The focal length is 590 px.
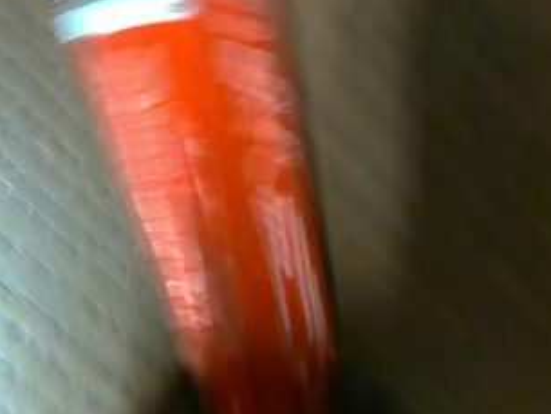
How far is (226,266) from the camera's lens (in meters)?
0.10

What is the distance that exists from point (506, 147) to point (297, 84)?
3.9cm

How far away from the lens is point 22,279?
0.300 feet

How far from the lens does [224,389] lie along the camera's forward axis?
0.10 m

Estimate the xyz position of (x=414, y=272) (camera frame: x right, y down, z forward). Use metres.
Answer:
(0.024, 0.011, 0.103)

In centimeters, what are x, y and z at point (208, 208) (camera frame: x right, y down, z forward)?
(-1.1, 0.0, 9.4)

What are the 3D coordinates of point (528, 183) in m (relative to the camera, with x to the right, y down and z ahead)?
(0.045, -0.004, 0.106)

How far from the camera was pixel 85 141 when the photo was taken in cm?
9.1

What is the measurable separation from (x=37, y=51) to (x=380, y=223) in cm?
6.2

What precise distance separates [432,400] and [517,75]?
59 mm

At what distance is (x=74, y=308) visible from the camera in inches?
3.67

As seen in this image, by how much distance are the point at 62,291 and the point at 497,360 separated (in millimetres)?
76

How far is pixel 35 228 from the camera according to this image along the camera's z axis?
91mm

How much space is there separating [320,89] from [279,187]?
0.02m

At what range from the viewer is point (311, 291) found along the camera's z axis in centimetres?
9.8

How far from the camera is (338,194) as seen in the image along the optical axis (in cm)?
10.0

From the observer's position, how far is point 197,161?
0.09 meters

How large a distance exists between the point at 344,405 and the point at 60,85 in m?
0.06
